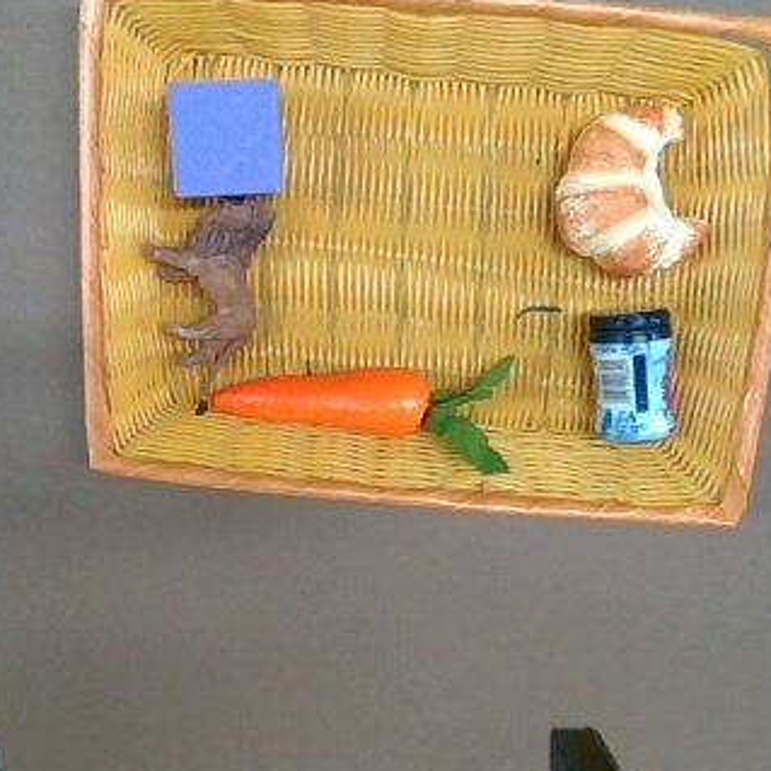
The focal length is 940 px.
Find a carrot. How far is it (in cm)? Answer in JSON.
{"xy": [392, 402], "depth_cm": 57.2}
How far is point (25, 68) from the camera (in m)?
0.573
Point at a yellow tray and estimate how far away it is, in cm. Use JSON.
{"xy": [436, 105], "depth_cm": 57.0}
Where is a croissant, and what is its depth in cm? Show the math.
Pixel: (617, 221)
Opposite edges: (605, 116), (645, 273)
Span in pixels = √((645 − 605)² + (273 − 116)²) = 162 px
Actual span ≈ 9.3 cm
Distance = focal length × actual span / span in pixels = 940 × 9.3 / 162 = 54.0 cm
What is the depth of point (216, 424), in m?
0.589
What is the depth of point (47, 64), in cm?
57.2
